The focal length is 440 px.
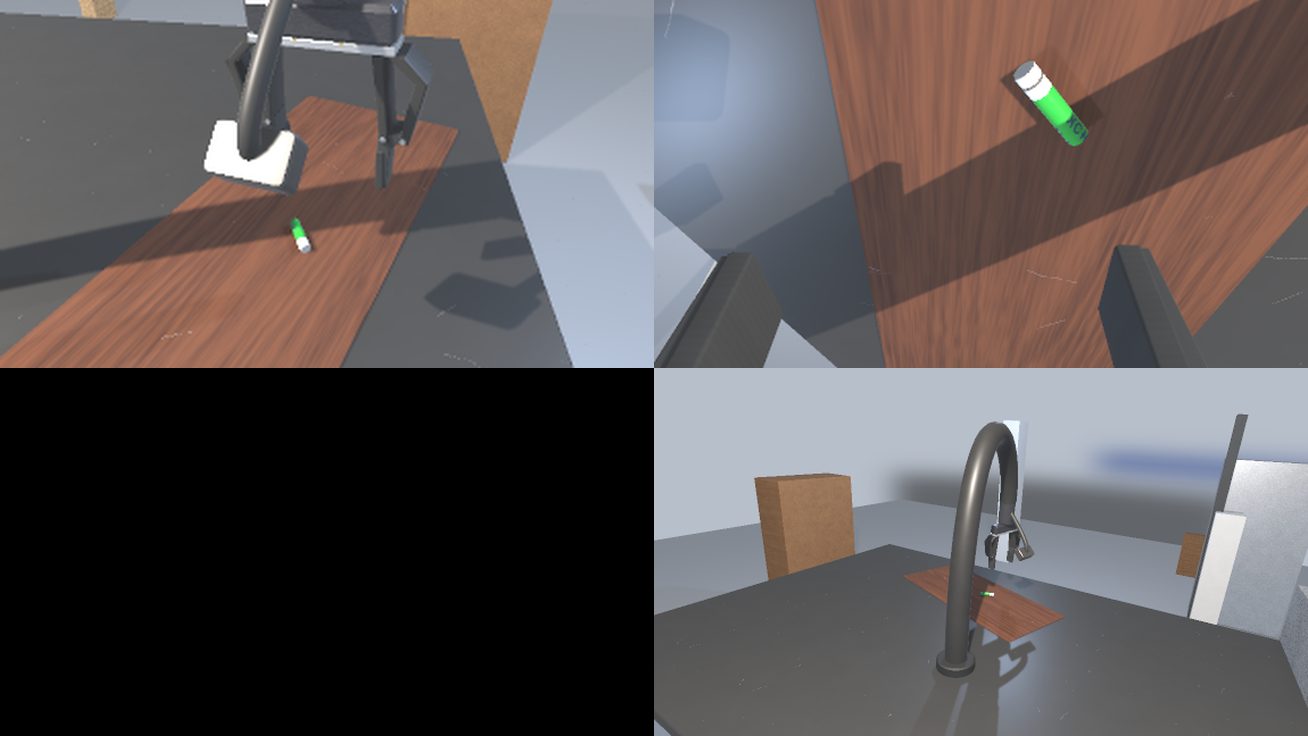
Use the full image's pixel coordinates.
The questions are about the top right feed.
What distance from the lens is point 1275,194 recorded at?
0.769ft

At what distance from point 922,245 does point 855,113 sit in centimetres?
10.1

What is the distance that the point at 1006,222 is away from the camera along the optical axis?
0.256 meters

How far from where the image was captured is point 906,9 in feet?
0.556

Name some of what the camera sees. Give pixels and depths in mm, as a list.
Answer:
- battery (1050, 103): 186 mm

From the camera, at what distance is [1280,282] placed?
0.293 metres

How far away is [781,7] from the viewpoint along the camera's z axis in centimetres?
17.2

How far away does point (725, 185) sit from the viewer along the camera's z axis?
0.243 m

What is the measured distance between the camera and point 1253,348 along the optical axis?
0.360 m

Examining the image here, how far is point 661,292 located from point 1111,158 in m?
2.136

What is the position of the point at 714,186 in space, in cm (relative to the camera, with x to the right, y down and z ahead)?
(-15.0, 0.2, 24.5)

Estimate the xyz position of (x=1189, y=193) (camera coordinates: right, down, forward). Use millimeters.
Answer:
(109, 5, 235)

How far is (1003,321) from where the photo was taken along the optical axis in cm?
33.7

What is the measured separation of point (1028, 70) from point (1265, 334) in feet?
0.993
